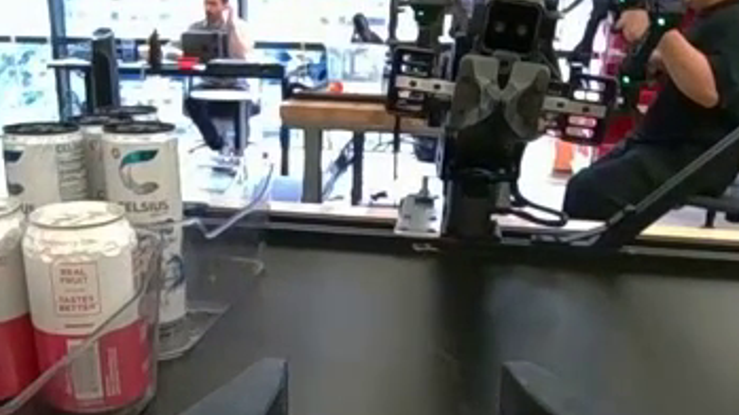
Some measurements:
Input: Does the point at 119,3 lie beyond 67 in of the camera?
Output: yep
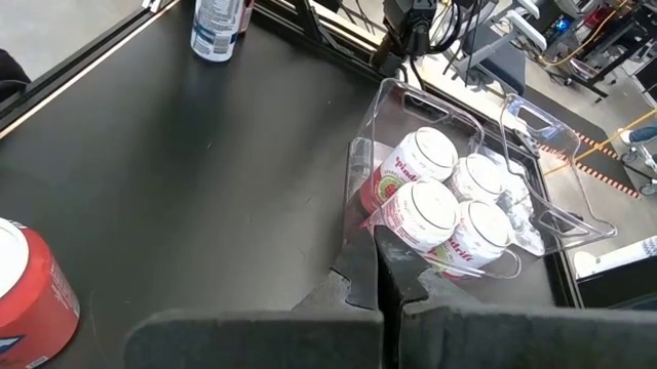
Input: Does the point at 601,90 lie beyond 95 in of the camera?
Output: yep
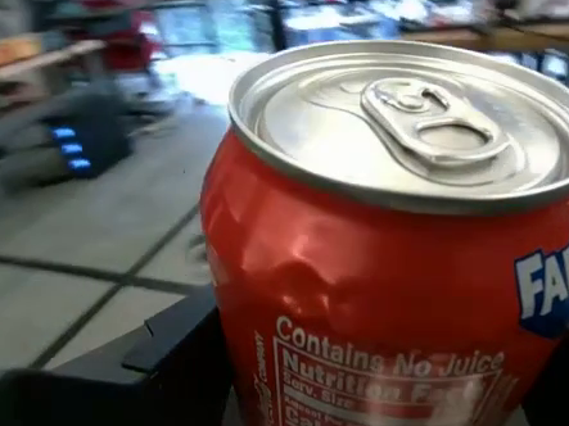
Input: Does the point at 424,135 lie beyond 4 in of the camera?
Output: nope
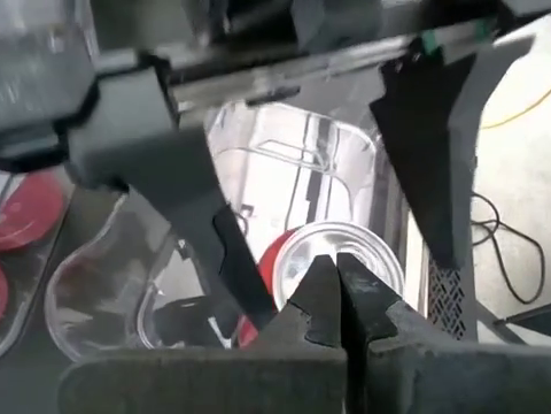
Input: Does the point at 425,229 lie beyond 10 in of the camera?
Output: nope
